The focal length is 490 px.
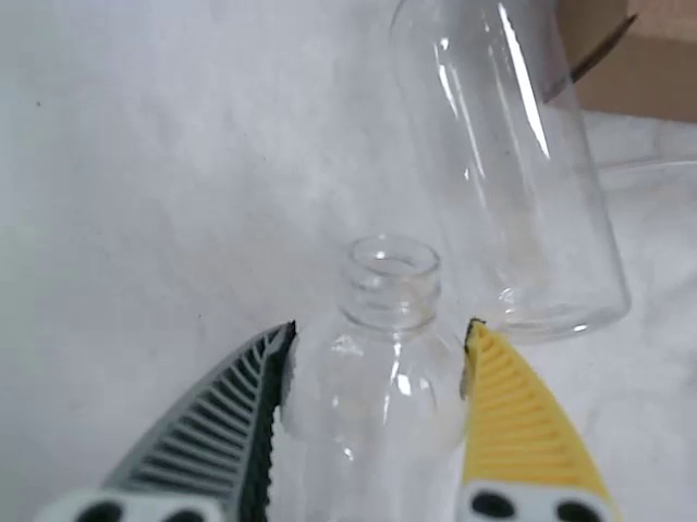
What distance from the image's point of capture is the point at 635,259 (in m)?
0.151

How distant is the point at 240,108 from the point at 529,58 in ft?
0.302

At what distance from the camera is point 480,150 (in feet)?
0.504

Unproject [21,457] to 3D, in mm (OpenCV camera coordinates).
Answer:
(-113, 67, 168)

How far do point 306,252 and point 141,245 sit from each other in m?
0.055

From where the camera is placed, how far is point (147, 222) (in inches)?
6.41

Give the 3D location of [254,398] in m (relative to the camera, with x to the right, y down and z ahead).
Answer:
(-0.020, 0.028, 0.101)

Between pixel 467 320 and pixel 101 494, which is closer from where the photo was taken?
pixel 101 494

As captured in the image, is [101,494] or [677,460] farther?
[677,460]

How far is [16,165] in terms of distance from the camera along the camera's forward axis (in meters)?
0.166

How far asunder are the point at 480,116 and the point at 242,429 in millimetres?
115

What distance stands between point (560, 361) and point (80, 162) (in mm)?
168

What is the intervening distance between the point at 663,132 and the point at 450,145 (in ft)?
0.209

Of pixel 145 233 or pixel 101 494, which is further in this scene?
pixel 145 233

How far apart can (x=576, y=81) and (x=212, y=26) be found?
0.113m

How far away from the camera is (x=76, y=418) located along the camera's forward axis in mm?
166

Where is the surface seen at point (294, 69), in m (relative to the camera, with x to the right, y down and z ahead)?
(-0.018, -0.062, 0.158)

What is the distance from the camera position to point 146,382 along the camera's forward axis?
0.538 feet

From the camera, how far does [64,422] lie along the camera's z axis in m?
0.167

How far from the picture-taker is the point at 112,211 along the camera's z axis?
0.164 metres

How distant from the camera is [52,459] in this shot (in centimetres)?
16.7
